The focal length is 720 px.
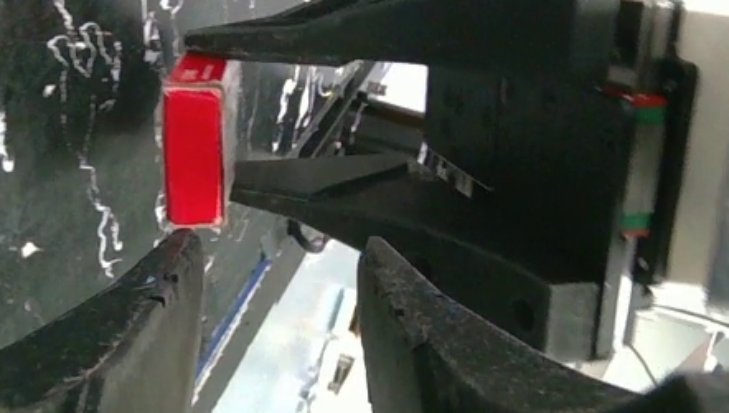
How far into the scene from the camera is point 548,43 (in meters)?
0.15

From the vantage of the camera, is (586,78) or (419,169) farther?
(419,169)

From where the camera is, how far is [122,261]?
237 mm

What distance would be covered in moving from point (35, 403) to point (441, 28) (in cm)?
13.3

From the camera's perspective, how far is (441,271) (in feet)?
0.60

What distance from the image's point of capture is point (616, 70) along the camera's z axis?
0.506 ft

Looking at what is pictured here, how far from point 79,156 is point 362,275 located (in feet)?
0.34

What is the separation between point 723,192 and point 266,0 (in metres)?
0.23

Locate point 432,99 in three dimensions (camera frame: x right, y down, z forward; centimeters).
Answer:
(2.2, -3.5, 23.5)

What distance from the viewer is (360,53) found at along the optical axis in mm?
180

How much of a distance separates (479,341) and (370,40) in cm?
10.5

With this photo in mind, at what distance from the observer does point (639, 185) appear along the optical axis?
0.15m

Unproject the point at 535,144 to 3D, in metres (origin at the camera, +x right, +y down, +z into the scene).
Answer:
(0.042, -0.016, 0.181)

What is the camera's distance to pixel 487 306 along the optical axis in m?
0.17

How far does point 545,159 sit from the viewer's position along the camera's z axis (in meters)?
0.18

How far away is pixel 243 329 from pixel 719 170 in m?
0.32

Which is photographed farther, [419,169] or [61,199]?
[419,169]

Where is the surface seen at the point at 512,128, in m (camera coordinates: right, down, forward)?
(0.038, -0.021, 0.190)

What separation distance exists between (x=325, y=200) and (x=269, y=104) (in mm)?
160

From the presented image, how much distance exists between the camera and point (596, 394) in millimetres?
70

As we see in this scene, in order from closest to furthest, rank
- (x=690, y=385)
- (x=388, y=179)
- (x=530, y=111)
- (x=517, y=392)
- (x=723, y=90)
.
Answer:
(x=690, y=385), (x=517, y=392), (x=723, y=90), (x=530, y=111), (x=388, y=179)

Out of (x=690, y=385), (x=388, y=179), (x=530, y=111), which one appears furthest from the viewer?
(x=388, y=179)

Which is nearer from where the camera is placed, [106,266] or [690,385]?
[690,385]
